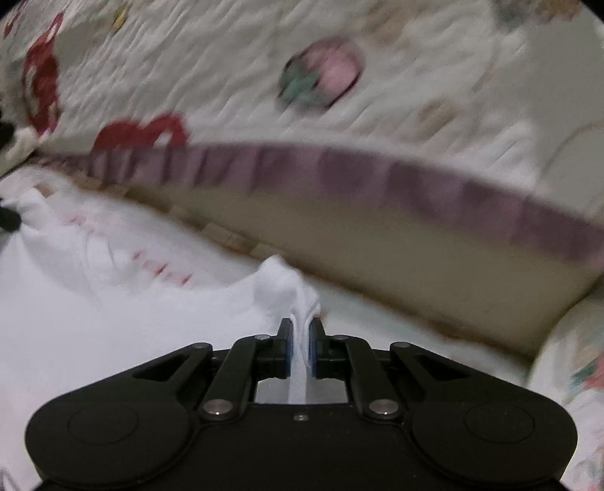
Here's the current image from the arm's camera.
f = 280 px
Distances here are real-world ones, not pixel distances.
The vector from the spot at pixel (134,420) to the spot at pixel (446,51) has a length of 0.28 m.
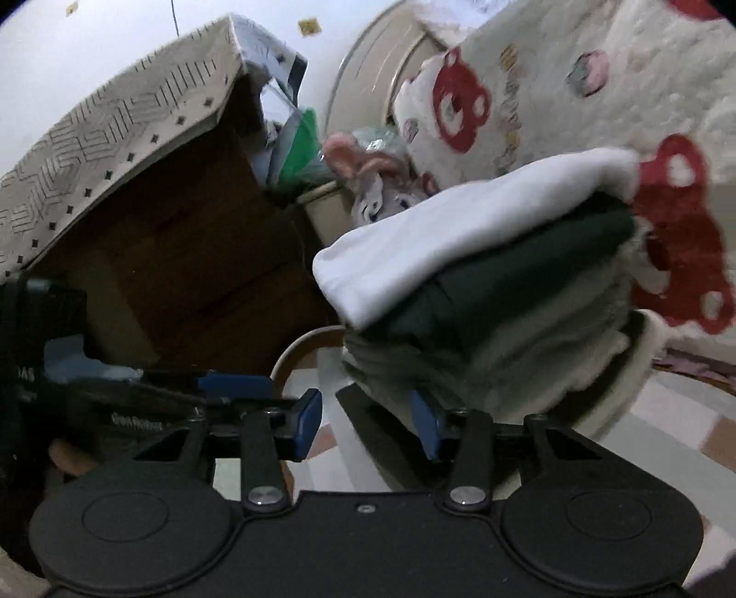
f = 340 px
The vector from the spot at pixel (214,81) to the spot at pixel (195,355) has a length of 0.50 m.
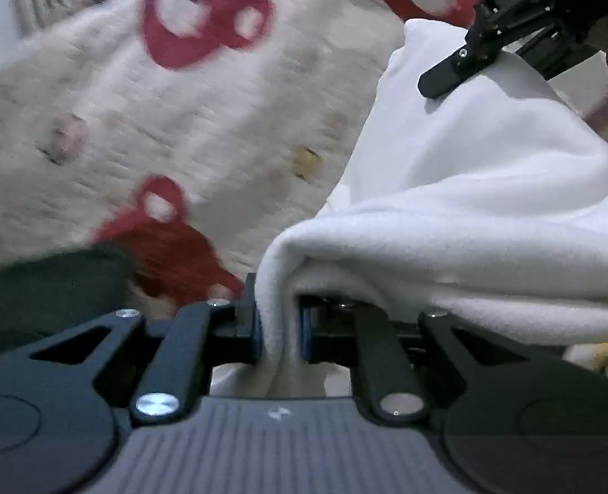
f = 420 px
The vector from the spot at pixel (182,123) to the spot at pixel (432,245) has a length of 0.50 m.
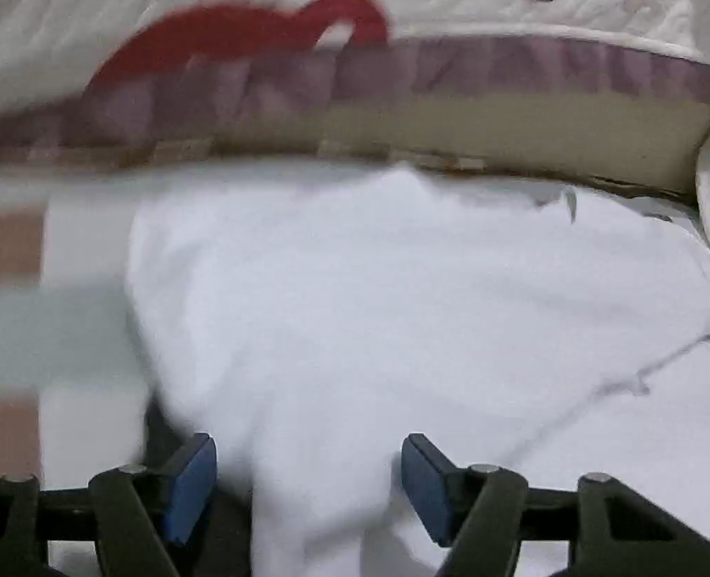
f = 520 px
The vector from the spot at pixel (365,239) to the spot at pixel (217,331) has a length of 0.11 m.
